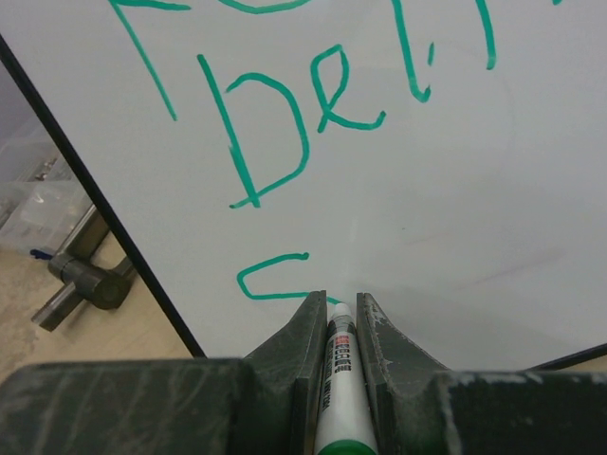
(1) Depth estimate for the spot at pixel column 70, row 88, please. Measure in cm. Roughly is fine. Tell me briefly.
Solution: Approximately 17 cm.
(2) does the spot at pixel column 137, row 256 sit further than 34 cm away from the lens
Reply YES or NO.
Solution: NO.
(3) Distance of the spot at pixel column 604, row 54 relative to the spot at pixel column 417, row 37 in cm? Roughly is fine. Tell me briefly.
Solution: Roughly 7 cm.
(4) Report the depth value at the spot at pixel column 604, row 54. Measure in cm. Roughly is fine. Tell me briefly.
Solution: Approximately 14 cm.
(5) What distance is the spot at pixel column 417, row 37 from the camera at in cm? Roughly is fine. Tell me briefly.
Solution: Roughly 14 cm.
